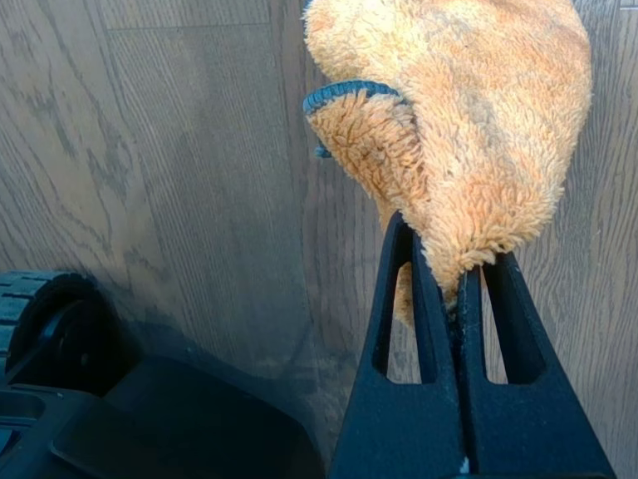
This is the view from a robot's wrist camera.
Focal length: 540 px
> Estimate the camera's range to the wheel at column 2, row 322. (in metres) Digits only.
0.444
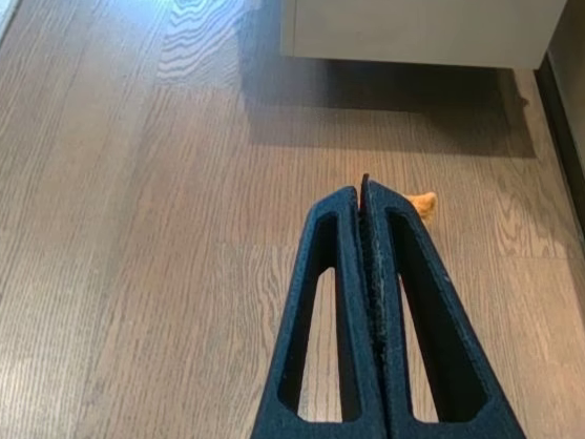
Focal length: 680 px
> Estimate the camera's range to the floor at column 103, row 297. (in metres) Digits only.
0.847
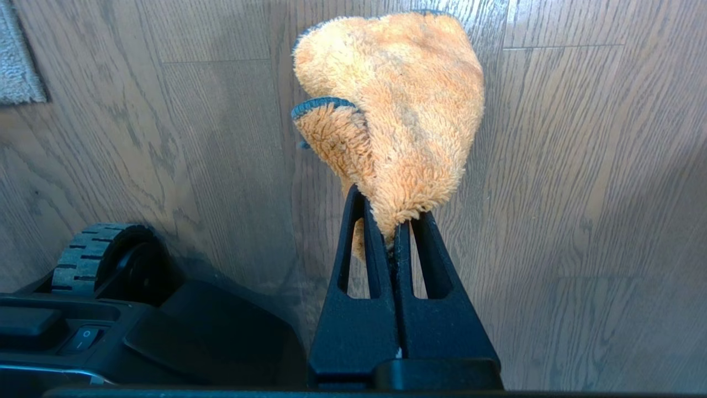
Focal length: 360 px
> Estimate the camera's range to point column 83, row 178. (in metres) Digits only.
0.480
